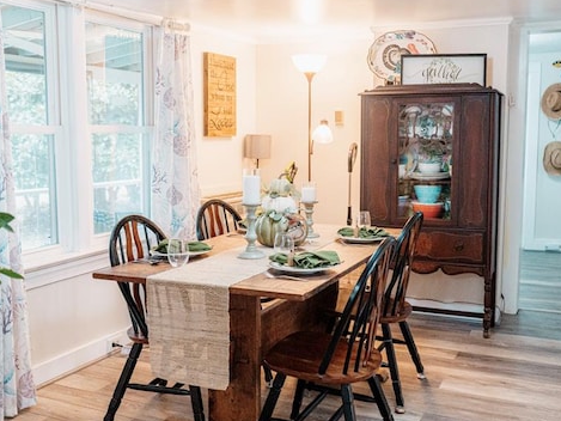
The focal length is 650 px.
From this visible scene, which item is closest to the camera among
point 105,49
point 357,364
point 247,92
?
point 357,364

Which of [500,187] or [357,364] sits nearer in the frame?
[357,364]

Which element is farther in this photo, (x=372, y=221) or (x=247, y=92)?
(x=247, y=92)

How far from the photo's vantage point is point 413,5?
13.0ft

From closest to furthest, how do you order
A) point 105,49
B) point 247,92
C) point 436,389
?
point 436,389 < point 105,49 < point 247,92

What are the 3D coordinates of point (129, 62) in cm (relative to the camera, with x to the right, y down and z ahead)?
(-99, -97, 431)

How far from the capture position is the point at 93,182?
4068 millimetres

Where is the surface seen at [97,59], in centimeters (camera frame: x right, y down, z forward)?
(-112, -93, 403)

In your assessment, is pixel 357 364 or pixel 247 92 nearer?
pixel 357 364

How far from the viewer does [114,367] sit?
3.81 meters

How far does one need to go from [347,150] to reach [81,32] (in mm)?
2274

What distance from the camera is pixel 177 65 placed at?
431 centimetres

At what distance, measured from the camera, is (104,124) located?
411cm

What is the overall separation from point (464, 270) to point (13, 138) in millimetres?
2889

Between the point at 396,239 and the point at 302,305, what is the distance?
75cm

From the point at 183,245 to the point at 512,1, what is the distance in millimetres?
2491

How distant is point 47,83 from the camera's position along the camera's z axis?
3.70m

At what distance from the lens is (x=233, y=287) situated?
2.48 metres

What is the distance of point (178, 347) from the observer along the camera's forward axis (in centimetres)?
263

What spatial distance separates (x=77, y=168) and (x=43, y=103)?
0.40 metres

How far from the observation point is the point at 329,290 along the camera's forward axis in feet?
11.8

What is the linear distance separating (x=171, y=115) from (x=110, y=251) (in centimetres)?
160

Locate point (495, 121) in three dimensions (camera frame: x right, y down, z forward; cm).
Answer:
(142, -59, 421)
